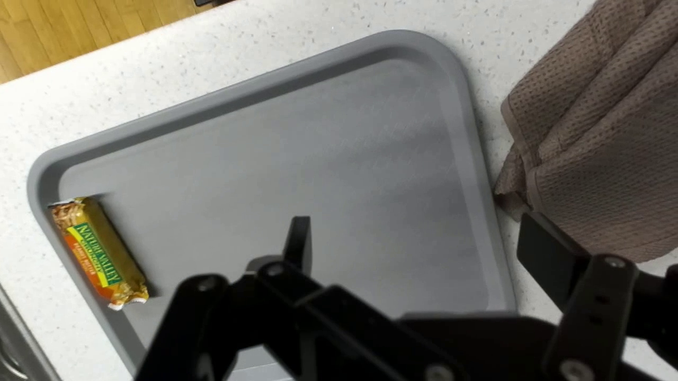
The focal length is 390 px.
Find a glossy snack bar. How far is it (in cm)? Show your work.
Location: (101, 252)
Opposite edges: (68, 200), (131, 302)
Span in pixels = sqrt((131 - 68)**2 + (302 - 200)**2) = 120 px
Real span ~ 11.6 cm
Distance = focal length * real span / span in pixels = 390 * 11.6 / 120 = 37.7 cm
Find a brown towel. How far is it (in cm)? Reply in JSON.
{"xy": [604, 158], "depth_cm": 27.6}
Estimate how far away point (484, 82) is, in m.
0.304
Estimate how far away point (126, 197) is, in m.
0.372
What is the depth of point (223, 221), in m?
0.369
